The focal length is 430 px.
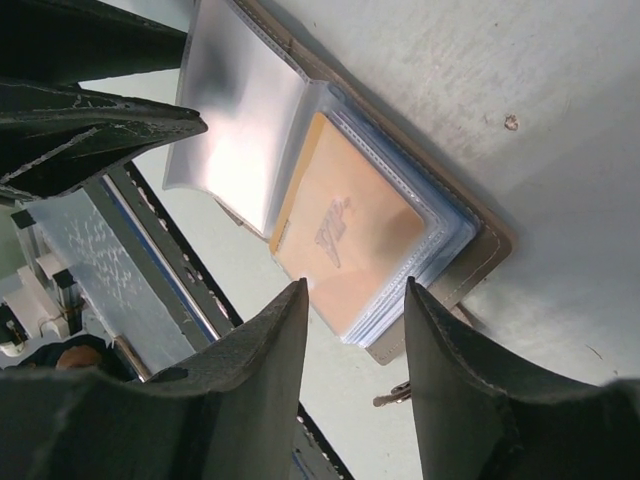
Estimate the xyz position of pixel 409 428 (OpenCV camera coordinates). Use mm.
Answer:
(47, 98, 221)

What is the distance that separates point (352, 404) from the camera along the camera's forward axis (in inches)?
10.00

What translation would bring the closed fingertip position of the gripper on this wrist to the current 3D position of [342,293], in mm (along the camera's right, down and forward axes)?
(-3, 5, 30)

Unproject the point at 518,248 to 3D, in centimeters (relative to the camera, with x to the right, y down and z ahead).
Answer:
(6.1, 0.3, 12.7)

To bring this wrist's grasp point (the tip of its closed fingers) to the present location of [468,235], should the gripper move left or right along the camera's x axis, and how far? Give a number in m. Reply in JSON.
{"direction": "right", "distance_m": 0.034}

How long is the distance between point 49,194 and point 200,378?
163mm

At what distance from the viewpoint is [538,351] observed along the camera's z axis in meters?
0.14

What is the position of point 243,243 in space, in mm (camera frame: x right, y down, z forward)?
(-44, 2, 259)

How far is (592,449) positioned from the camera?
34mm

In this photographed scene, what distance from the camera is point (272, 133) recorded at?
0.565 ft

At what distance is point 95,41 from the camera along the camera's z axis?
0.18 m

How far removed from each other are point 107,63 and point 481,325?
0.19 metres

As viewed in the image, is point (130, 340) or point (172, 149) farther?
point (130, 340)

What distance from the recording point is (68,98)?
0.515 ft

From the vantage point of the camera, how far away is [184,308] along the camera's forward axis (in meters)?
0.39

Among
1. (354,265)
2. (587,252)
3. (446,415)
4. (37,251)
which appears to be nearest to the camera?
(446,415)

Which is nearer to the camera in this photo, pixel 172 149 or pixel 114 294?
pixel 172 149

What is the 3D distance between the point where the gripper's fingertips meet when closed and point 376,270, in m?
0.01

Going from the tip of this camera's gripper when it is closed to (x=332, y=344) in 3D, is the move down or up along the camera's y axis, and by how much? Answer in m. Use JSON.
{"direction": "down", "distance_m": 0.041}

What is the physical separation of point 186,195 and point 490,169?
0.21 metres

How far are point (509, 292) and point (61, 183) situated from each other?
0.19m

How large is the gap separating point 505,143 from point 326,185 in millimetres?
66

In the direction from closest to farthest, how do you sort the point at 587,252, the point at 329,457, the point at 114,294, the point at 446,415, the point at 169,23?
the point at 446,415 < the point at 587,252 < the point at 169,23 < the point at 329,457 < the point at 114,294

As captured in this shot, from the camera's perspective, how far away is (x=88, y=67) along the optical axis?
19.4 cm

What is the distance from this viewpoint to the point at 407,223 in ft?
0.46

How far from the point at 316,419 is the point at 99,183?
273 millimetres

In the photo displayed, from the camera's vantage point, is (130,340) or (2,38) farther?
(130,340)
